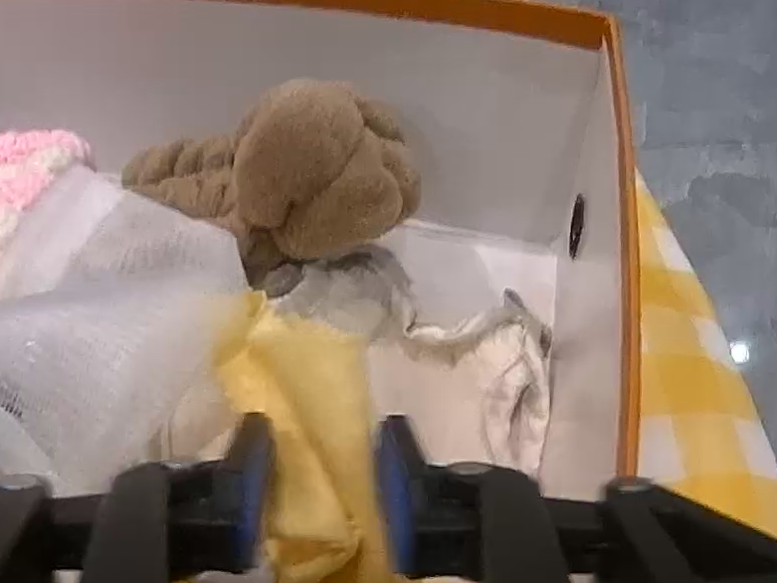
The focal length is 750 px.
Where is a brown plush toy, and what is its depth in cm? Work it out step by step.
Location: (313, 175)
Opposite edges: (244, 120), (311, 259)
Span in pixels = √((311 − 244)² + (259 − 120)²) = 154 px
Physical span ≈ 4.6 cm
Distance from the camera = focal length × physical span ÷ span in pixels = 750 × 4.6 ÷ 154 = 22.4 cm
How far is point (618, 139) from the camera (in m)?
0.192
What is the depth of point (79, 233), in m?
0.191
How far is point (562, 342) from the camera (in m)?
0.244
